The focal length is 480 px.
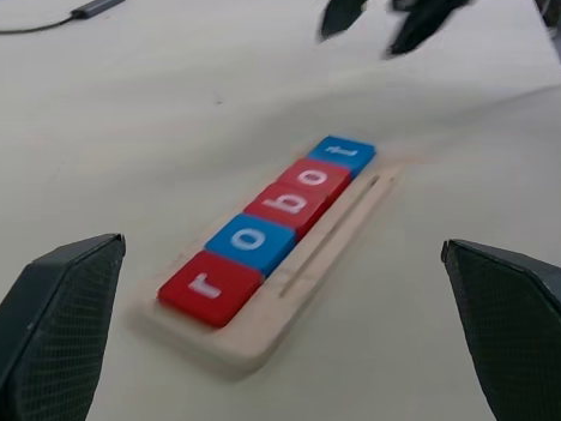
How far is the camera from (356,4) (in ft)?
1.076

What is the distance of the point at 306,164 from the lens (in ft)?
0.932

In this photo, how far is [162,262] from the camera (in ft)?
0.718

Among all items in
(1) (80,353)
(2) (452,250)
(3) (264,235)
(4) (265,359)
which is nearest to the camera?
(1) (80,353)

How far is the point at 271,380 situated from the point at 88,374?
102mm

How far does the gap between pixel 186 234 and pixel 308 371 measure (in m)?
0.099

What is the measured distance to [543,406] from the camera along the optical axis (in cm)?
7.0

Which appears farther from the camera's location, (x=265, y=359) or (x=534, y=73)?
(x=534, y=73)

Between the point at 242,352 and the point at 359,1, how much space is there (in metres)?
0.258

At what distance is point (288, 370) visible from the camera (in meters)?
0.171

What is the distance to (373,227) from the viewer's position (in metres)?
0.243

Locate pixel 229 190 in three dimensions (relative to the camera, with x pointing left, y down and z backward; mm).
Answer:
(29, -12, -272)

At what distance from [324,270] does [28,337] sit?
0.531 ft

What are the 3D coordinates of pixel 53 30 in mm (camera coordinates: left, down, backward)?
(291, -232, -591)

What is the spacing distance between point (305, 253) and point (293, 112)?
17.0 cm

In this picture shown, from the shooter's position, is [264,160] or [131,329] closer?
[131,329]

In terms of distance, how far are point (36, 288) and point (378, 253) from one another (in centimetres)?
17.8

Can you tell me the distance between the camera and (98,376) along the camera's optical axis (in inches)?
3.24

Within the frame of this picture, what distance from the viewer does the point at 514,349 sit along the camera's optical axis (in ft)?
0.255

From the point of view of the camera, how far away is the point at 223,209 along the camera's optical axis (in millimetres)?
256

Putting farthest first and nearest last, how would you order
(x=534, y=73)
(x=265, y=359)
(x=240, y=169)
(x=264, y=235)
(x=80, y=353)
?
(x=534, y=73)
(x=240, y=169)
(x=264, y=235)
(x=265, y=359)
(x=80, y=353)

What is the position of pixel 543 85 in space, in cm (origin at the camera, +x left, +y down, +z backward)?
(-21.6, -10.2, -39.9)
